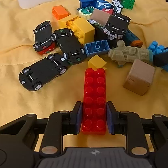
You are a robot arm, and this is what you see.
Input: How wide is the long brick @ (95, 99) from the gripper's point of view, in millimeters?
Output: 21 millimeters.
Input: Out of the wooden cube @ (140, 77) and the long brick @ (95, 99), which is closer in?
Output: The long brick.
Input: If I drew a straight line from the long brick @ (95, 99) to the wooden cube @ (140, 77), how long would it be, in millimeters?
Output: 59 millimeters.
